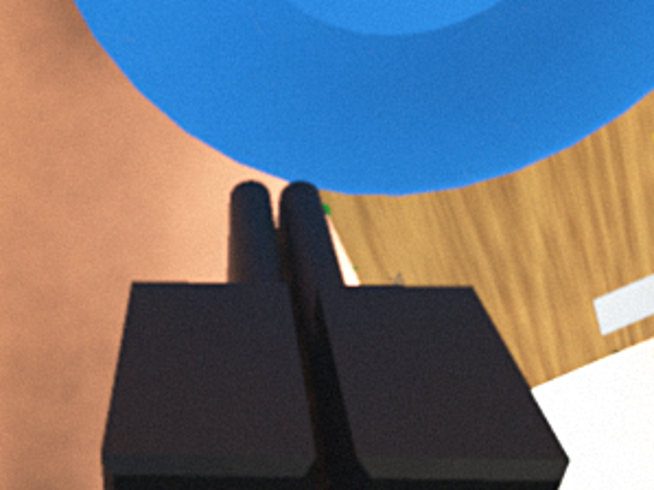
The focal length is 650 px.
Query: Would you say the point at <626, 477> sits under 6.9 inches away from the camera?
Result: No
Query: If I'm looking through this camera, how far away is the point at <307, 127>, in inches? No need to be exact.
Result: 7
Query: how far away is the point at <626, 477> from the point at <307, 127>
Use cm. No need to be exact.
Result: 23
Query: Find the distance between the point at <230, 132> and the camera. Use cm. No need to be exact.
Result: 16
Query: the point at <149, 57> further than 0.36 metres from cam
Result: No
